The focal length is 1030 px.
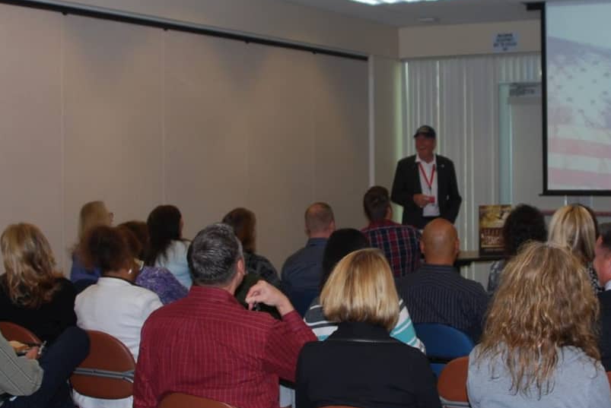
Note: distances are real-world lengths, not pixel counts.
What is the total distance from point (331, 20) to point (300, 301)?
559 cm

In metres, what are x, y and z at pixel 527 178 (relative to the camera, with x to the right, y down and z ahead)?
(2.61, -0.30, 11.86)

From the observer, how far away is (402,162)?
10.2 meters

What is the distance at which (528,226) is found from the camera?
5.04 meters

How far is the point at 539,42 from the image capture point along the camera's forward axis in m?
11.2

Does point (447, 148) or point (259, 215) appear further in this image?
point (447, 148)

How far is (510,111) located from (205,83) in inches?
162

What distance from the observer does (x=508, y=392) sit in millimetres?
3209

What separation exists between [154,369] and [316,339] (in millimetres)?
671

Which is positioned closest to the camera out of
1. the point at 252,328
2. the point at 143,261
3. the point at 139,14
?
the point at 252,328

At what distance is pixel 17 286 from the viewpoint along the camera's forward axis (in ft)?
17.3

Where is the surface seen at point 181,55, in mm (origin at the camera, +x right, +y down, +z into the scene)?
(-1071, -1307, 9136)

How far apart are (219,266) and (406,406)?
89 centimetres

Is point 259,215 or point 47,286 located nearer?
point 47,286

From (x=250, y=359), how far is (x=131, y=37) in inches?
212

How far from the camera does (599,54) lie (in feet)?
32.3

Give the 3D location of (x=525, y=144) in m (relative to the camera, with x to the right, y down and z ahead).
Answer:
(2.59, -0.70, 11.86)

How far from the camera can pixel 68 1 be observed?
8.01 m

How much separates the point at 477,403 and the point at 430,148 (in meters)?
6.83

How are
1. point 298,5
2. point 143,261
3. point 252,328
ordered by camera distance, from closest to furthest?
point 252,328 → point 143,261 → point 298,5

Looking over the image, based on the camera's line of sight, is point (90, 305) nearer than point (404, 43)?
Yes

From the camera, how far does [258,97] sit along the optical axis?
1004 cm

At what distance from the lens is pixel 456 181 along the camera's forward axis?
10.6m
